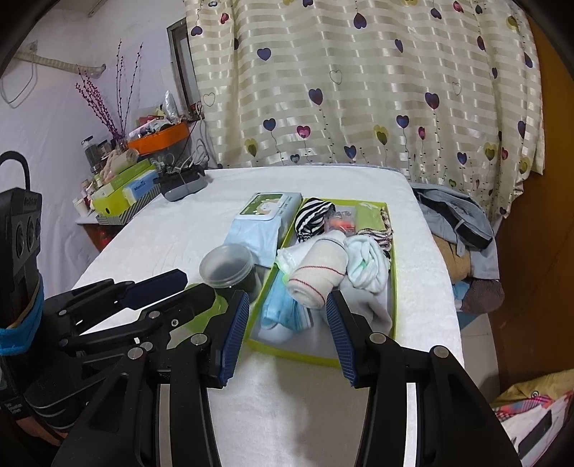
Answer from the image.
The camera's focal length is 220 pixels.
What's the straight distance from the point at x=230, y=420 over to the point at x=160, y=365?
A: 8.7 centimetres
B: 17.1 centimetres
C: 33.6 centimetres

B

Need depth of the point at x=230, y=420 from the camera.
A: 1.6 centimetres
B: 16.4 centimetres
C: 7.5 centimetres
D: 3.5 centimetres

B

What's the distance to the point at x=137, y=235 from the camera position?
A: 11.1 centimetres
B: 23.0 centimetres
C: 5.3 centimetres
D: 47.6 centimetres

D

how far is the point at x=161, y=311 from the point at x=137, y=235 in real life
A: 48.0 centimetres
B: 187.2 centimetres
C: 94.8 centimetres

A

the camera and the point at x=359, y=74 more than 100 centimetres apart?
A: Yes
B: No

B

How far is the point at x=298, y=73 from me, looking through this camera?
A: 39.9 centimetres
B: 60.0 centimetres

B

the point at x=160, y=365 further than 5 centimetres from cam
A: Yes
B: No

A

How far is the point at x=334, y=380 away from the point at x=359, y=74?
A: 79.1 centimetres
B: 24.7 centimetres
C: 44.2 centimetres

A

